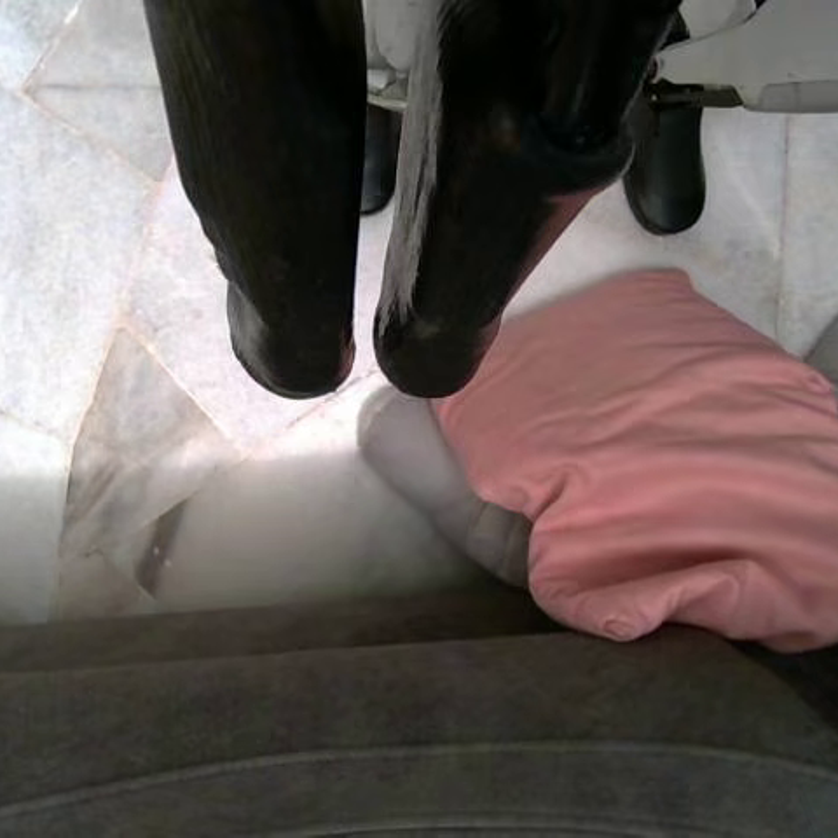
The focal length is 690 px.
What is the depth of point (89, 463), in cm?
66.2
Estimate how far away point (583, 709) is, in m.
0.34
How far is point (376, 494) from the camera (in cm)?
68.3
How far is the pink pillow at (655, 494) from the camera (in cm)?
46.1
